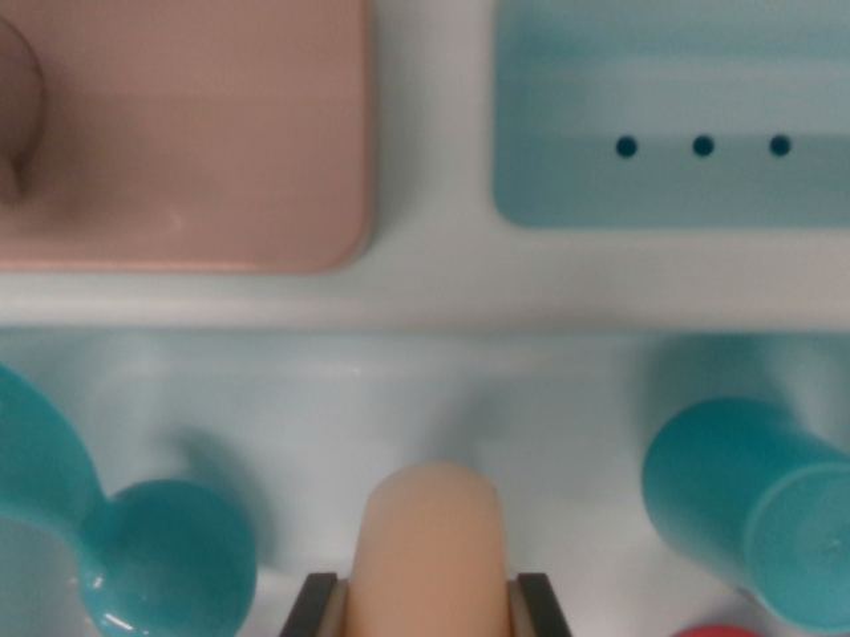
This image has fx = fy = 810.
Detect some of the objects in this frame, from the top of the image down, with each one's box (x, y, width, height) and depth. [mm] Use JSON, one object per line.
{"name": "light blue plastic basket", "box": [494, 0, 356, 228], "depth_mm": 172}
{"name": "pink plastic tray", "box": [0, 0, 372, 273], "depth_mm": 119}
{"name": "teal plastic scoop", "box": [0, 366, 256, 271], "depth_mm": 169}
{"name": "teal plastic cup", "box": [643, 398, 207, 236], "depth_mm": 153}

